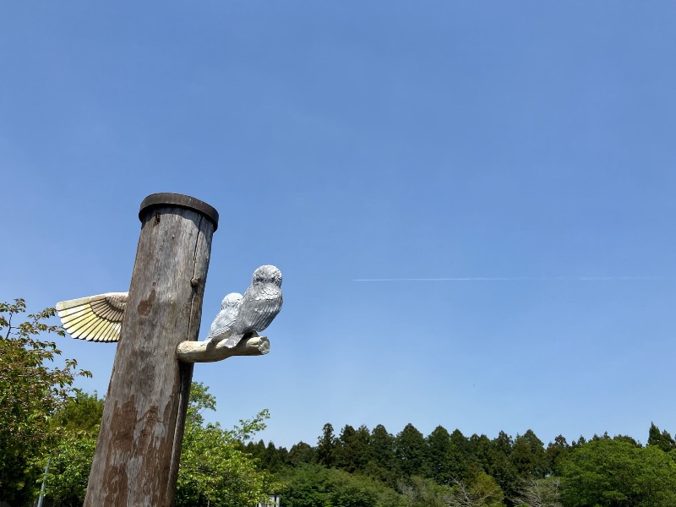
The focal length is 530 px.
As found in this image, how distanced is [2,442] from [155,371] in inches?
412

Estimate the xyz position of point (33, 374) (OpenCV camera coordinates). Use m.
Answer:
(-5.96, 2.37, 10.38)

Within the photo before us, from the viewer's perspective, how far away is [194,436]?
16703mm

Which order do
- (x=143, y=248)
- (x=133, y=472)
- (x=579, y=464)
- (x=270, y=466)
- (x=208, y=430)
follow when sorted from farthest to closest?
(x=270, y=466), (x=579, y=464), (x=208, y=430), (x=143, y=248), (x=133, y=472)

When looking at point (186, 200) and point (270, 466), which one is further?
point (270, 466)

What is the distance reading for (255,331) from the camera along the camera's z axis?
256 centimetres

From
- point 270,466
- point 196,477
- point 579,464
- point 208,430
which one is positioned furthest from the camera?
point 270,466

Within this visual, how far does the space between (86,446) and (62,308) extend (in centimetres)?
1334

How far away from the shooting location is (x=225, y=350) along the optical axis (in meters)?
2.53

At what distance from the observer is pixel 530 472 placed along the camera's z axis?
57156 mm

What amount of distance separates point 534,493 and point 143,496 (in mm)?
50692

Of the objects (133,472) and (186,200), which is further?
(186,200)

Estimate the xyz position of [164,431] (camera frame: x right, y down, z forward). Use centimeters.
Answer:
(-80, 81, 243)

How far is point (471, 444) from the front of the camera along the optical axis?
64375mm

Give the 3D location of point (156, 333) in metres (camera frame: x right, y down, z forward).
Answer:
(-0.88, 0.39, 2.58)

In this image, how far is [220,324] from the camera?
2600 millimetres

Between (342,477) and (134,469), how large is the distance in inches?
1695

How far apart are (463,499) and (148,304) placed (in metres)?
47.7

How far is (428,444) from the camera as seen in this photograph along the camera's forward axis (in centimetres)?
6341

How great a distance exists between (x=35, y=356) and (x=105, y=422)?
391 inches

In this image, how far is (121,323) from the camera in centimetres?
296

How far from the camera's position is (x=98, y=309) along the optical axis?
2.98 metres
